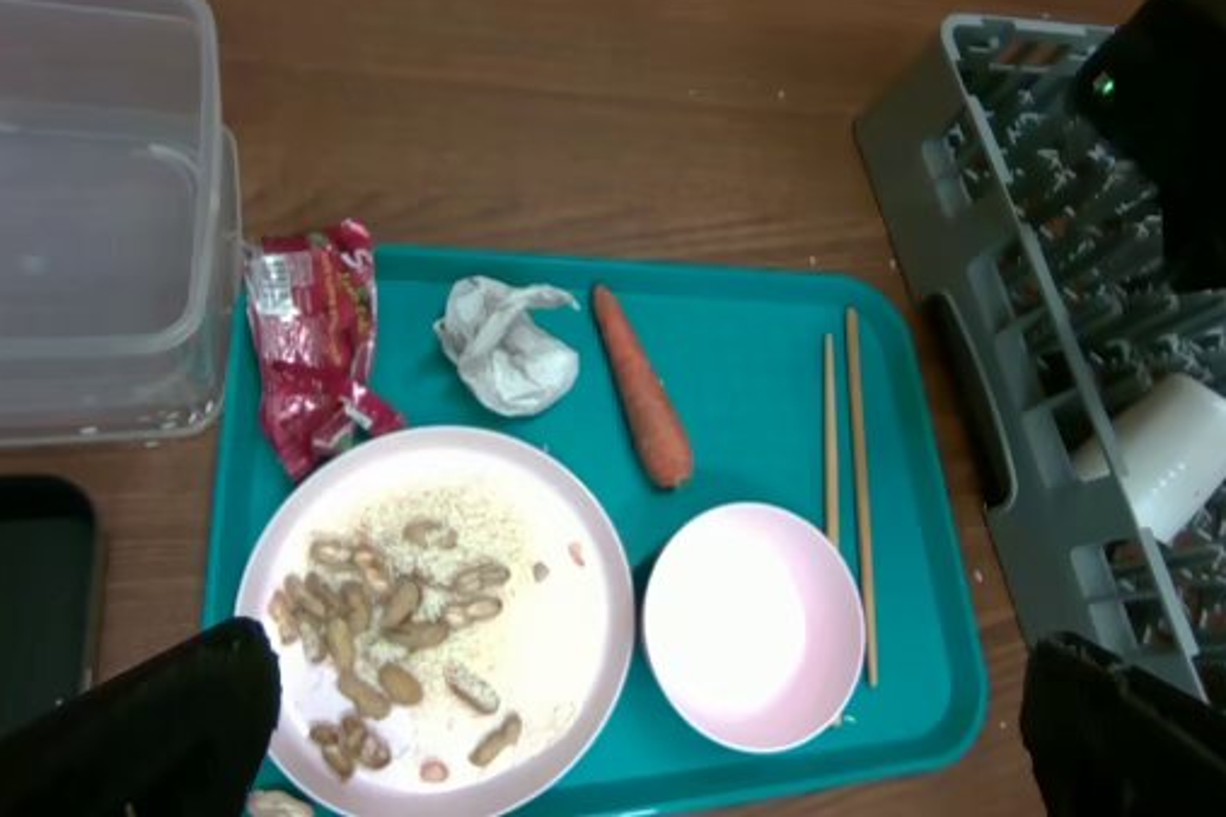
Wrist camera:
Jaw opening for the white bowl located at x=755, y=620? 11.5 centimetres.
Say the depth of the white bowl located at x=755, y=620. 43.1 centimetres.
